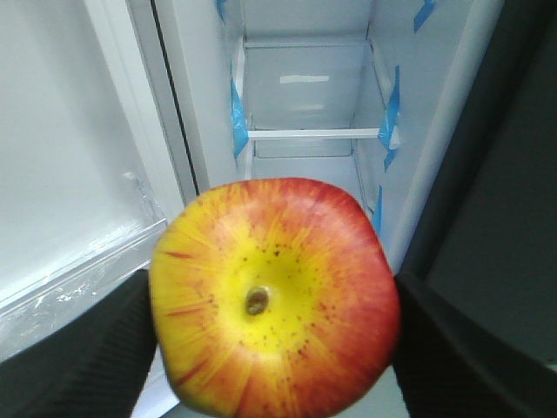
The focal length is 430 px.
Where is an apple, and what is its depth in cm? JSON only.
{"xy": [275, 296], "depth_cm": 10.0}
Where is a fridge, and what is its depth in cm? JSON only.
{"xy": [140, 104], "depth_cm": 43.2}
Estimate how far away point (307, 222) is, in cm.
10.5
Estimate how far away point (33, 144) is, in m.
0.418
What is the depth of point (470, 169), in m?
0.594
